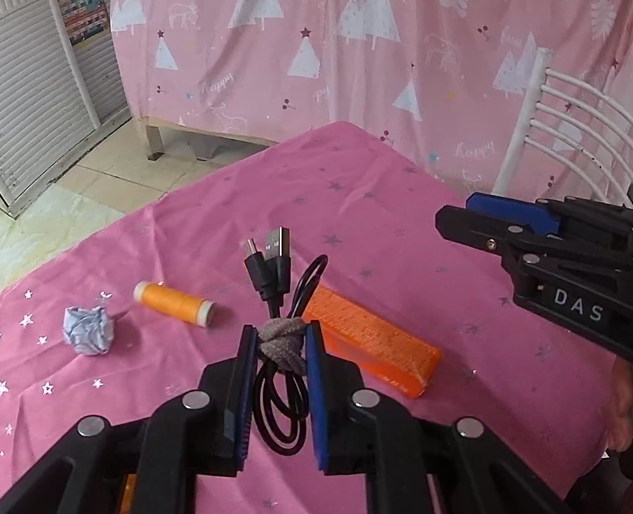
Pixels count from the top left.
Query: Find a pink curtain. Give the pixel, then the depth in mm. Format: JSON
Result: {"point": [390, 11], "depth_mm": 804}
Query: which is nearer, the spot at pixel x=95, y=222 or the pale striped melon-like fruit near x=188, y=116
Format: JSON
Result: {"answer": null}
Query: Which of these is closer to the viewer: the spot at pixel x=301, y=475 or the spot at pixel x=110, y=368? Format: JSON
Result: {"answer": "spot at pixel x=301, y=475"}
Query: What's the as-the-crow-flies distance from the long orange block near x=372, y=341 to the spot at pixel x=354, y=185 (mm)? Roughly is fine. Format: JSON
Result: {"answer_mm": 158}
